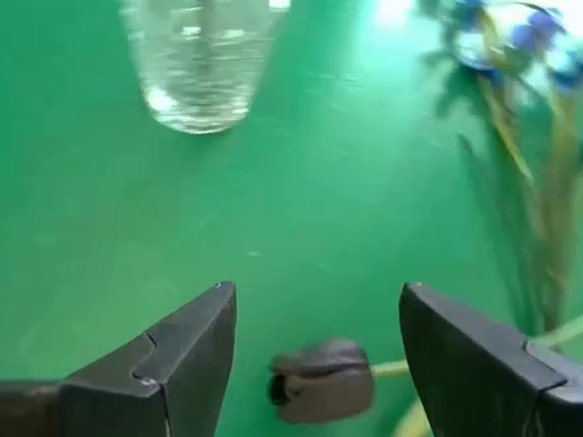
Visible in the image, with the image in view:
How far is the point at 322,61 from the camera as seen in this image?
0.995ft

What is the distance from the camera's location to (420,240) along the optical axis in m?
0.264

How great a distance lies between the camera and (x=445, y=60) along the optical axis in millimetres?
337

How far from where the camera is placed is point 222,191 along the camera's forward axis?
0.243m

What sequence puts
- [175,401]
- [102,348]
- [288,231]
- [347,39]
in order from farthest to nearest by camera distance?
1. [347,39]
2. [288,231]
3. [102,348]
4. [175,401]

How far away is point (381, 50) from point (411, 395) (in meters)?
0.242

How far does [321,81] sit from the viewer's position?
296 mm

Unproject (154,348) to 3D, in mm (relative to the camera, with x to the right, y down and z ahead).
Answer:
(-23, 22, 69)

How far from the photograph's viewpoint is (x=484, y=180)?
0.297 metres

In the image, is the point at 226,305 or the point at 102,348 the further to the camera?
the point at 102,348

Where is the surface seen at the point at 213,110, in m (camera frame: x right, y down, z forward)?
(-0.043, -0.059, 0.230)

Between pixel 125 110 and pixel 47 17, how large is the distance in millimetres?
84

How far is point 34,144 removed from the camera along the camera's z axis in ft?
0.735

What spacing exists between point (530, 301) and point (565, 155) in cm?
12.9

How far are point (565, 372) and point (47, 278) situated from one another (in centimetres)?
21.0

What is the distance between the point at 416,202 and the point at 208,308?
214 mm

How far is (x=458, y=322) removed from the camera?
79mm

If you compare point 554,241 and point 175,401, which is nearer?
point 175,401

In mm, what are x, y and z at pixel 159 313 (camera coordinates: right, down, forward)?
(-66, 48, 207)

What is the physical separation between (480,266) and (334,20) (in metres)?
0.207

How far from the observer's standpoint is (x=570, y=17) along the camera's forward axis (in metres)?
0.407

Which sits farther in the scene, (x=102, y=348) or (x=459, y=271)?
(x=459, y=271)

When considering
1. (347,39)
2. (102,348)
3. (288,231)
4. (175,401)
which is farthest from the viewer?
(347,39)
